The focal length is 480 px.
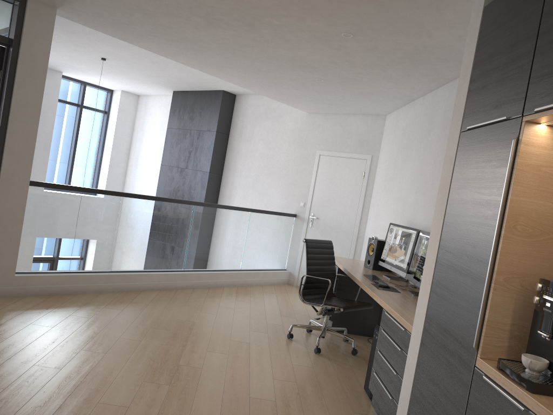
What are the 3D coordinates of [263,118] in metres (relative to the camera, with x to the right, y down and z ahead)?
(-0.22, -1.52, 8.19)

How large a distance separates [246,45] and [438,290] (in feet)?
9.80

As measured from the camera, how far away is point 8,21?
4.26m

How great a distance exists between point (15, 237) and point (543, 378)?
4.33m

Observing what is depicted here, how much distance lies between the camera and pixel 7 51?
425cm

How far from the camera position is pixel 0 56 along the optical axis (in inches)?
169

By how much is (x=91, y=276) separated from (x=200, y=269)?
5.09 ft

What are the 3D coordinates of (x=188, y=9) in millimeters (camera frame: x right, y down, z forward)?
(-695, -1568, 3794)

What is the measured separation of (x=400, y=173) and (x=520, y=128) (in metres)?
3.54

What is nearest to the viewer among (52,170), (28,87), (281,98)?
(28,87)

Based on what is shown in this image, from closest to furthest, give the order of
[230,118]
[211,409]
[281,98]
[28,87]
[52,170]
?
[211,409], [28,87], [281,98], [230,118], [52,170]

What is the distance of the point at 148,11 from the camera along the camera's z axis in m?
4.01

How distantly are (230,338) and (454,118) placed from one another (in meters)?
2.78

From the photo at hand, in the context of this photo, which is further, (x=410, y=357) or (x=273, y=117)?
(x=273, y=117)

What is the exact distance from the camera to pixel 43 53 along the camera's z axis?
437cm

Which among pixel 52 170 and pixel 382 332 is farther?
pixel 52 170

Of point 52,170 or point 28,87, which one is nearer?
point 28,87

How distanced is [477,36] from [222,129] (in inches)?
249

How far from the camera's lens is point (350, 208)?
6888 mm

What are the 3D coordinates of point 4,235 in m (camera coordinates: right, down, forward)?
(-2.48, 0.26, 4.36)

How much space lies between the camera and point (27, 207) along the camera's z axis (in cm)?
456

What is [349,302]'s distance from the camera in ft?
15.2

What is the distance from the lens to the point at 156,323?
4.46m
